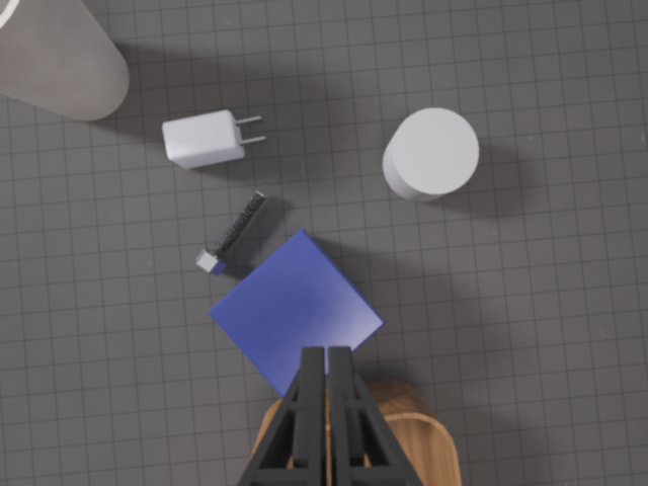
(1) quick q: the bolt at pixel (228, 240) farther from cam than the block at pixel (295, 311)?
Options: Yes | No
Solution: Yes
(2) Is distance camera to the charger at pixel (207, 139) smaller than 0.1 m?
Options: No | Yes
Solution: No
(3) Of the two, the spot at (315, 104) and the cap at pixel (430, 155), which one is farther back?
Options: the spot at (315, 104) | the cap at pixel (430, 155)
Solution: the spot at (315, 104)
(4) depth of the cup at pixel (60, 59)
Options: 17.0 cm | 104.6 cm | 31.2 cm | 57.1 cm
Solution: 17.0 cm
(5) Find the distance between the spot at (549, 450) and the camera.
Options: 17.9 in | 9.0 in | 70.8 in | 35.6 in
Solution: 9.0 in
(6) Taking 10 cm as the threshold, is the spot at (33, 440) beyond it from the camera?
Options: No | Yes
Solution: Yes
